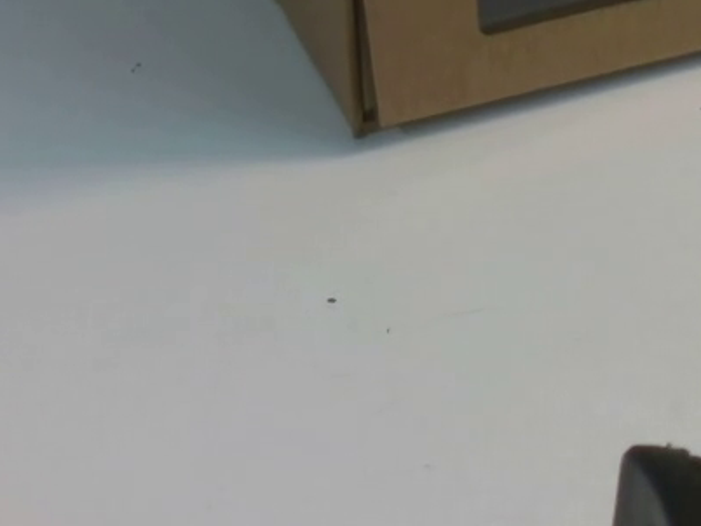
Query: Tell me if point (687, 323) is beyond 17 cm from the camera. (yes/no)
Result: yes
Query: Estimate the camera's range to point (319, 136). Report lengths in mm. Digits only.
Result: 479
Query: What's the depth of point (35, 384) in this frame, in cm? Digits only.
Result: 36.8
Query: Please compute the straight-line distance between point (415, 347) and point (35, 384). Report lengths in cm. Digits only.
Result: 13.4
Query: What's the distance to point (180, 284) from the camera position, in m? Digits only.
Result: 0.405
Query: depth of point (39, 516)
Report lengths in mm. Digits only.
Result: 320
